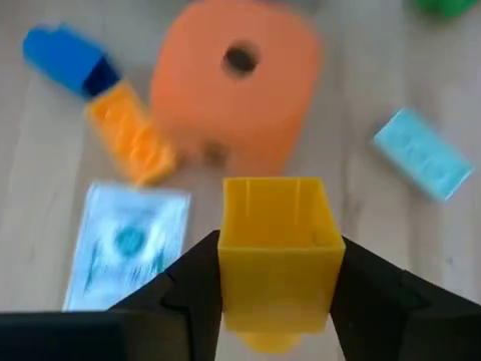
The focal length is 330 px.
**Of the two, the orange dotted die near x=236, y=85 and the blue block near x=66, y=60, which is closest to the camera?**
The orange dotted die.

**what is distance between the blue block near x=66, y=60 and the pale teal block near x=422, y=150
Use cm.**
24.6 centimetres.

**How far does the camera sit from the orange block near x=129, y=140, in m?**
0.211 metres.

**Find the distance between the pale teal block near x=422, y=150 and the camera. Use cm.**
22.3 centimetres.

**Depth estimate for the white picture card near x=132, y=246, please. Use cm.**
20.0 centimetres.

